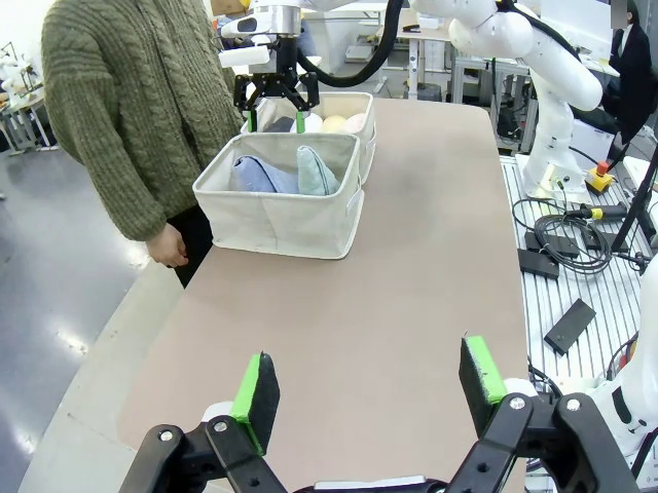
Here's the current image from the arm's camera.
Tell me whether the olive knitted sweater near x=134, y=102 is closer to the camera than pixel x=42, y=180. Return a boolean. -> True
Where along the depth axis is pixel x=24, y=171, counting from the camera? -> I'd say 343.1 centimetres.
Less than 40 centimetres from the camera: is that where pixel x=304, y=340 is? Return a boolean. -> False
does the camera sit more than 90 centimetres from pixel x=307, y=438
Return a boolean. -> False
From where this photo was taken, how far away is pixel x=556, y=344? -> 63.8 centimetres, roughly.
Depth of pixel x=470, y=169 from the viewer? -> I'd estimate 84.6 centimetres.
